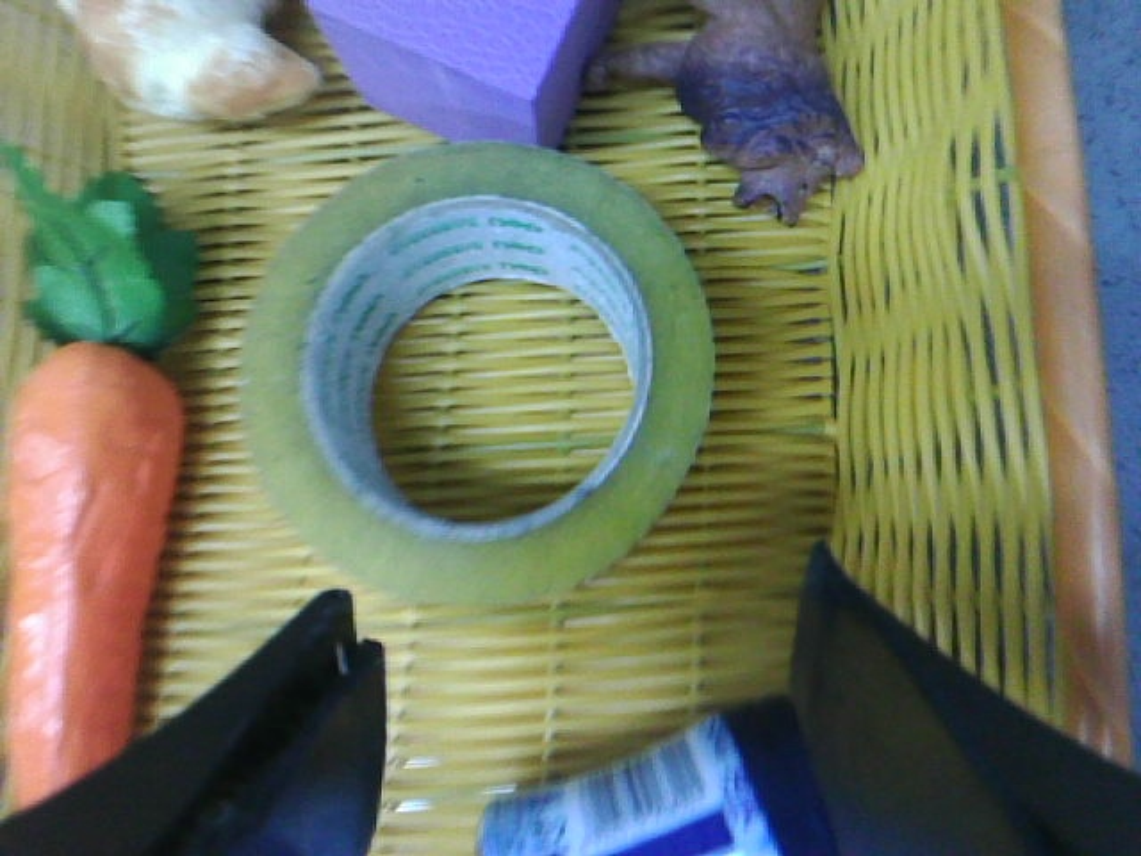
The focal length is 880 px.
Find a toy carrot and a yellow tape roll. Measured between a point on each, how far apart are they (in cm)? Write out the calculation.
Toy carrot: at (97, 414), depth ≈ 22.5 cm
Yellow tape roll: at (446, 218), depth ≈ 21.8 cm
Gap across the image ≈ 10.2 cm
Depth gap = 22.5 - 21.8 = 0.7 cm
Total distance = √(gap across the image² + depth gap²) = √(10.2² + 0.7²) = 10.2 cm
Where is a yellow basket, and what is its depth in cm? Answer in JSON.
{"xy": [910, 400], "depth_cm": 22.1}
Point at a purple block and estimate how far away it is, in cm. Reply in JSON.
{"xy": [469, 70], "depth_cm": 21.0}
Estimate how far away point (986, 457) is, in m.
0.199
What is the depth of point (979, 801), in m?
0.067
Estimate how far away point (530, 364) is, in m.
0.260
